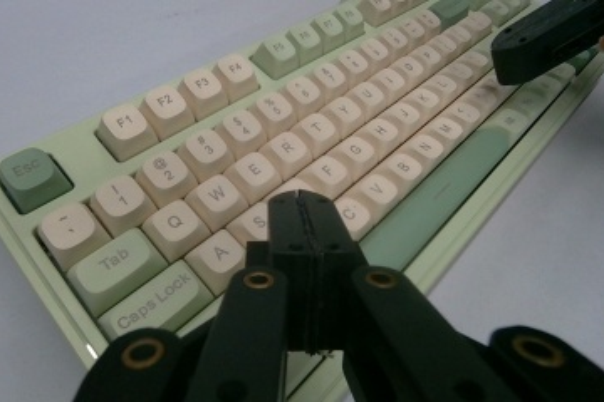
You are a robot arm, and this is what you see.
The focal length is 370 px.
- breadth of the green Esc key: 2.0 cm
